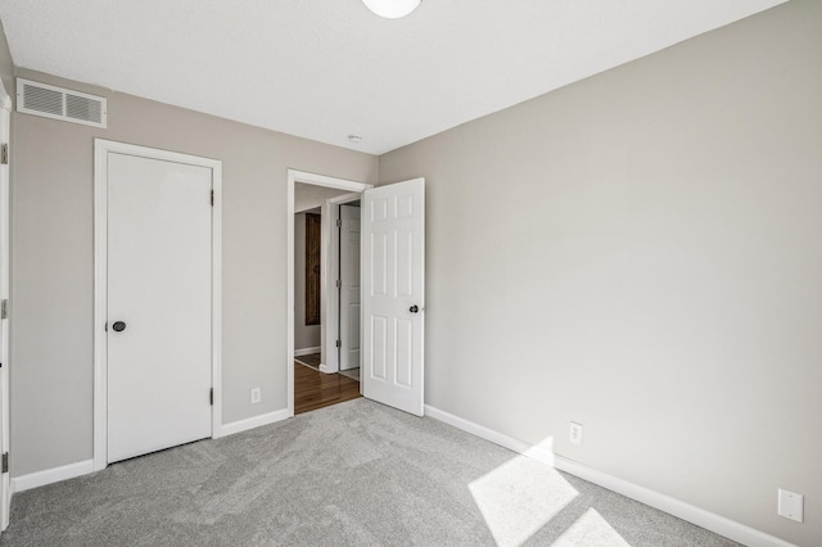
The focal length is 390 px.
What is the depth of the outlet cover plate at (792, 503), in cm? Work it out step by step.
Edges: (778, 488), (802, 522)
True size ≈ 18.2 cm
Size in the image = √((802 - 778)² + (522 - 488)²) = 42 px
Distance = focal length × true size / size in the image = 390 × 18.2 / 42 = 169.0 cm
